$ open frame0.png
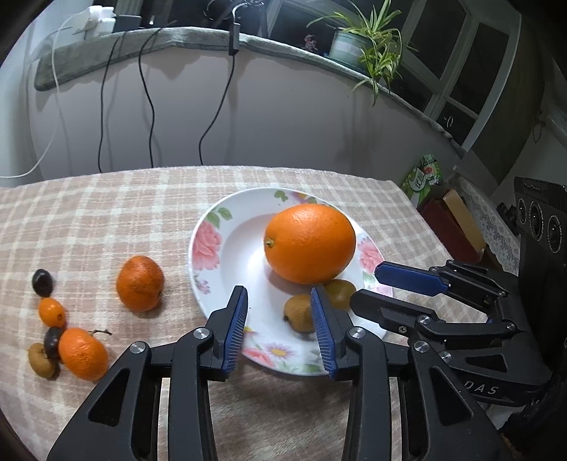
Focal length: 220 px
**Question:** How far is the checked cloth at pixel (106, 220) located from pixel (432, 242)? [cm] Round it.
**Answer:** 48cm

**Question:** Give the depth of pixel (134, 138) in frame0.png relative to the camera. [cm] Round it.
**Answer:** 34cm

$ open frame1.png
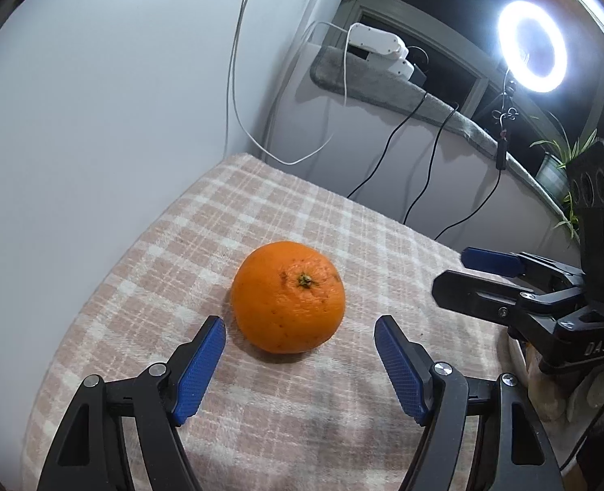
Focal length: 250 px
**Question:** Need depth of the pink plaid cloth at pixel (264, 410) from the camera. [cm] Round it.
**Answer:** 12cm

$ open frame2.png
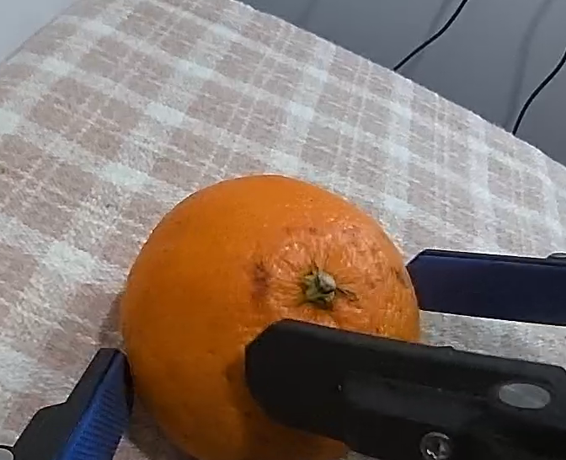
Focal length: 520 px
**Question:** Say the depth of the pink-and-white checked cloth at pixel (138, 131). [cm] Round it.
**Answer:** 18cm

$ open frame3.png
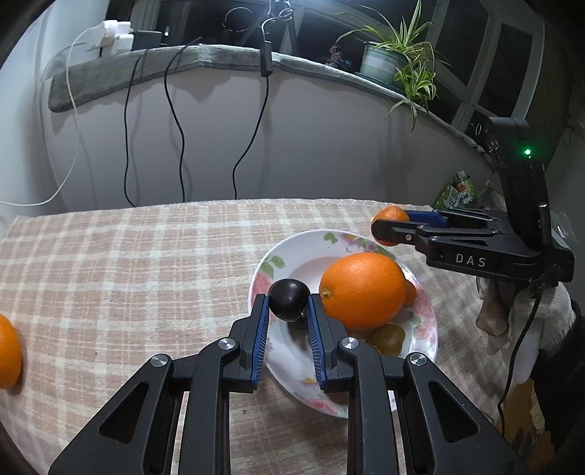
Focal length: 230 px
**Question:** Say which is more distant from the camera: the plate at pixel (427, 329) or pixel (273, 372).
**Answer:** The plate at pixel (427, 329)

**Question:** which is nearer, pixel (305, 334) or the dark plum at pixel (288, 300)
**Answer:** The dark plum at pixel (288, 300)

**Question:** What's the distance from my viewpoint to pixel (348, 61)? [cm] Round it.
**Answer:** 82cm

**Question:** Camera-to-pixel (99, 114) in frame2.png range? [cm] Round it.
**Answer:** 18cm

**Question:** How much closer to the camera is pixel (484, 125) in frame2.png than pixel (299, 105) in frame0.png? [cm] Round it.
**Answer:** 13cm

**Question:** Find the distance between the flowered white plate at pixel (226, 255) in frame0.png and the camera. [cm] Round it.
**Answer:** 17cm

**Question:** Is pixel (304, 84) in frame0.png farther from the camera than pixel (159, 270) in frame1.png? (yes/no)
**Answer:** Yes

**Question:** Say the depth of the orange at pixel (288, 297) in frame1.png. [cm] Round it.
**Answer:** 13cm

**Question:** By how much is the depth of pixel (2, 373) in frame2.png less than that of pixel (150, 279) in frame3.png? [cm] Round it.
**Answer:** 7cm

